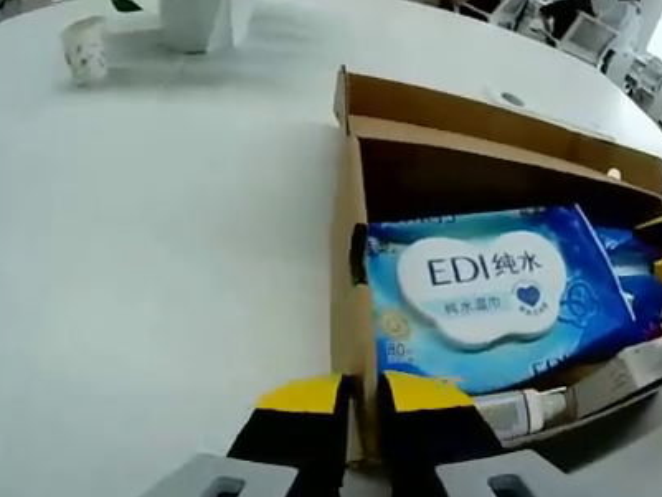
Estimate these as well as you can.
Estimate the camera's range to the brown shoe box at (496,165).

188 mm

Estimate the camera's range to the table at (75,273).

200 mm

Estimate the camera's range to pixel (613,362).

144 mm

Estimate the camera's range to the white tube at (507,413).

152 mm

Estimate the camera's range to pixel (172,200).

250 mm

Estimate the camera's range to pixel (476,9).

1917 mm

